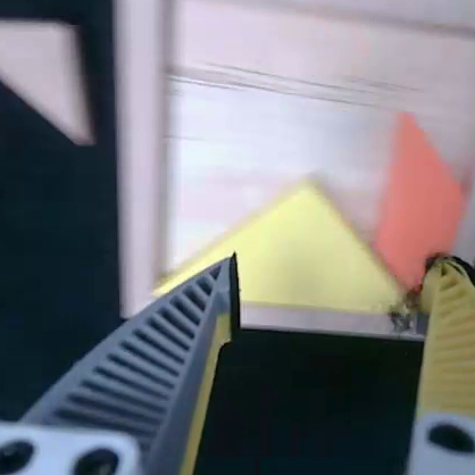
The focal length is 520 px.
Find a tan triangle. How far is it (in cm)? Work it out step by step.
Location: (27, 59)
Edges: (7, 87), (60, 24)
Apparent size = sqrt((60 - 7)^2 + (87 - 24)^2) = 82 px
Real size ≈ 2.5 cm
Distance = focal length * real size / apparent size = 520 * 2.5 / 82 = 15.9 cm
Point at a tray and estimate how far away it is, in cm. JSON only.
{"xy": [142, 135], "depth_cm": 15.6}
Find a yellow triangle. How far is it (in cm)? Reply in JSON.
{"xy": [291, 253], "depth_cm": 17.4}
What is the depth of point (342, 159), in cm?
16.0
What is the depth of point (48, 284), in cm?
18.0
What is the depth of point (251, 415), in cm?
20.8
